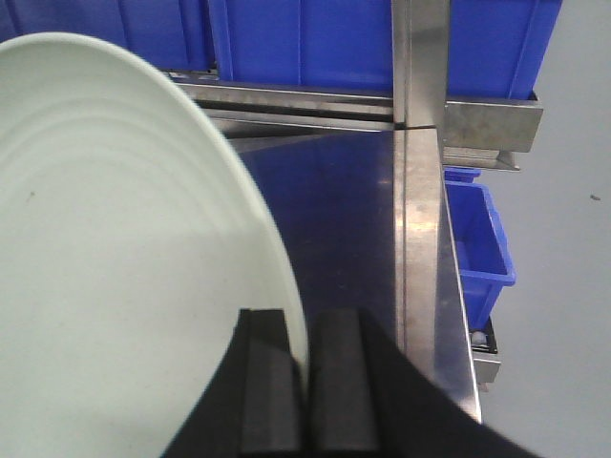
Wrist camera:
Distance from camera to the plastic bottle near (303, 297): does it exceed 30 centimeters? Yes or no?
Not in the image
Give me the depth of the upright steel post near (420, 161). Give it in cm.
Around 52.8 centimeters
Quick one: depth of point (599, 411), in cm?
Around 108.1 centimeters
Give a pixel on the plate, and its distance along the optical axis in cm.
(115, 239), 15.9 centimeters
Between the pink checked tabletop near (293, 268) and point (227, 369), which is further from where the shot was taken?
Not in view
